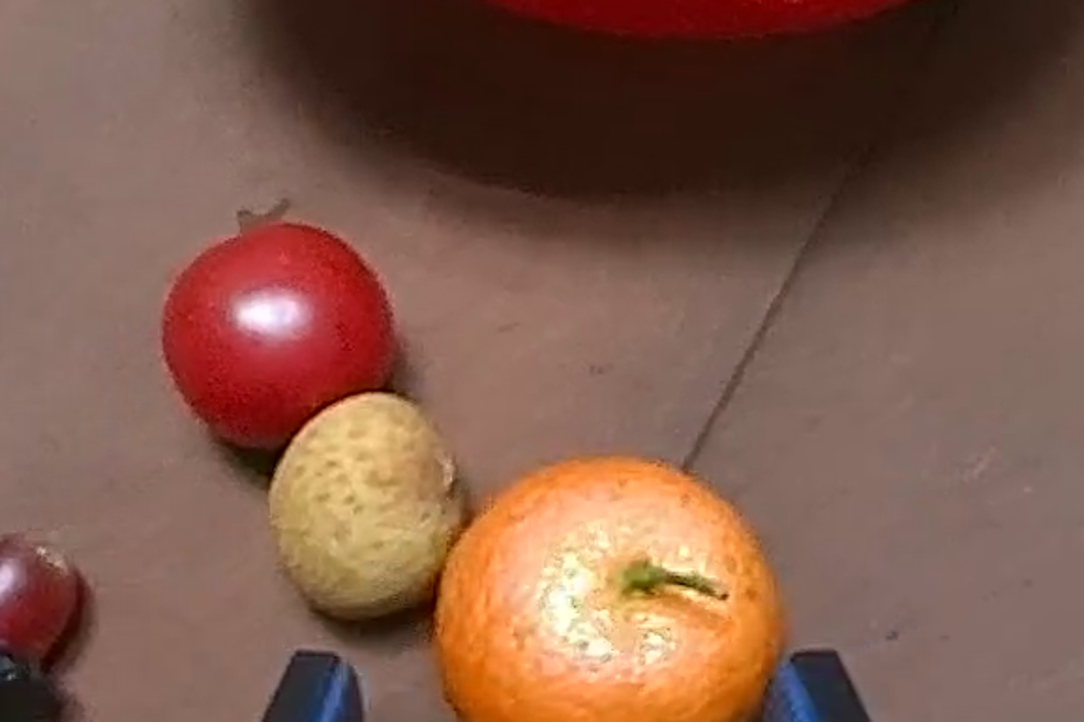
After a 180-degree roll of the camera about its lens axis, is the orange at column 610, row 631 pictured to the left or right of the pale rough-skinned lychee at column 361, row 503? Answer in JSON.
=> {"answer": "left"}
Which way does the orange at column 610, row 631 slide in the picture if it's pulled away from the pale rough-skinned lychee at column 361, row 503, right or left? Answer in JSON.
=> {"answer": "right"}
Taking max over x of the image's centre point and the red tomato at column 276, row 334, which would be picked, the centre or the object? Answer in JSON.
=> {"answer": "the centre"}
